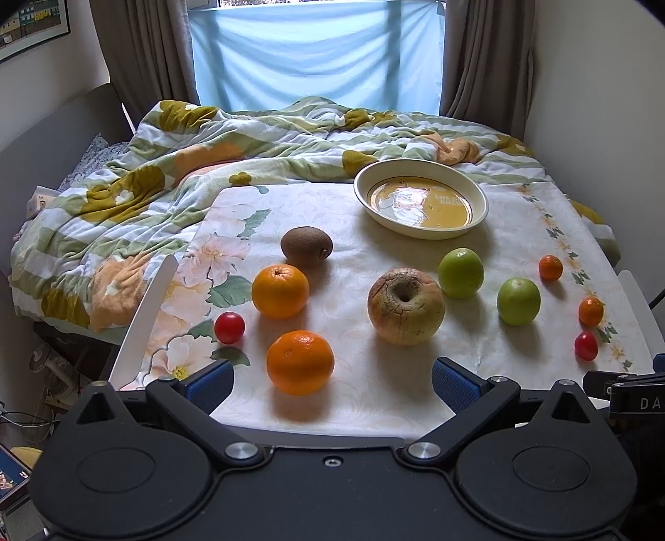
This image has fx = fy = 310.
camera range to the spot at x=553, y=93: 86.3 centimeters
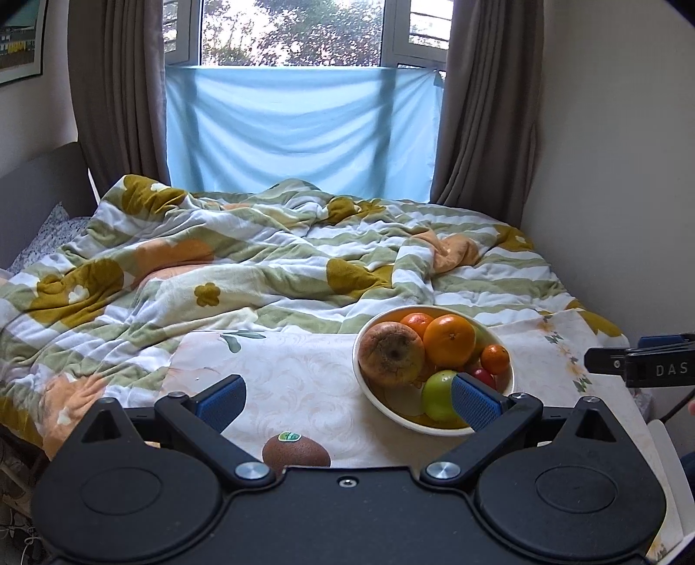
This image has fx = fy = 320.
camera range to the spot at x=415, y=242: 92.2 centimeters
